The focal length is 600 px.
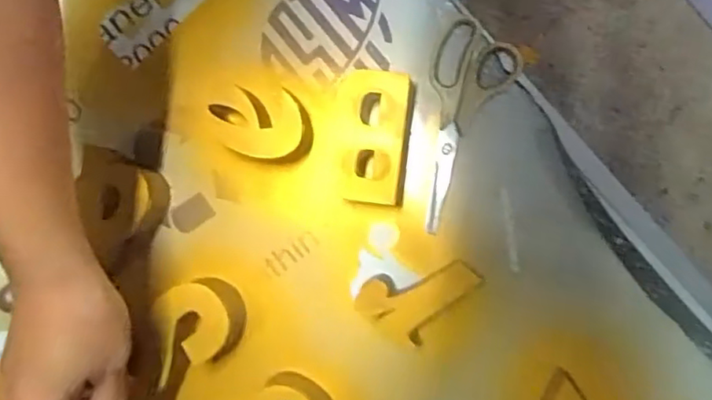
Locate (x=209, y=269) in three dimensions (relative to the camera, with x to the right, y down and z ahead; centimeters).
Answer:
(-12.0, 5.6, 56.1)

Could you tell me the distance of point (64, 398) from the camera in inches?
16.99

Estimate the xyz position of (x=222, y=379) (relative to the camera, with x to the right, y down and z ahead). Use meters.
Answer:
(-0.105, 0.146, 0.557)

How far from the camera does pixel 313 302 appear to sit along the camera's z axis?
0.542m

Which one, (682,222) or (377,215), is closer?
(377,215)

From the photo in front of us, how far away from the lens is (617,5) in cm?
121.2

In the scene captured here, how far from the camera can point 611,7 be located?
3.989ft

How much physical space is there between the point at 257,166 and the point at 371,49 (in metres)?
0.146

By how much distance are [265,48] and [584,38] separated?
931 millimetres

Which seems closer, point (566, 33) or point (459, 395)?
point (459, 395)

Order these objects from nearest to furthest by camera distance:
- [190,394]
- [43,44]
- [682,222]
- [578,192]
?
1. [43,44]
2. [578,192]
3. [190,394]
4. [682,222]

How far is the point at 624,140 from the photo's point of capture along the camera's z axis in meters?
1.249

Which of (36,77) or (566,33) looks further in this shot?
(566,33)

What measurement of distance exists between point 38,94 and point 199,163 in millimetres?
195

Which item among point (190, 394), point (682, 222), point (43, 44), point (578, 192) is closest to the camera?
point (43, 44)

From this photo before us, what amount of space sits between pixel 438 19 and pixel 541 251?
0.743ft

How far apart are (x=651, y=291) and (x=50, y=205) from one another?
0.445 metres

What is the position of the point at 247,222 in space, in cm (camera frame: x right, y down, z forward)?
(-9.0, 1.6, 56.1)

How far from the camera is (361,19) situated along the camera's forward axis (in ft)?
1.776

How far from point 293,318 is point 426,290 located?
0.121 m

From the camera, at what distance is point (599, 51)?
124.2cm

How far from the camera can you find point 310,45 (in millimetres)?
551

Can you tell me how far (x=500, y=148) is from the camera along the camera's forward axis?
0.517m
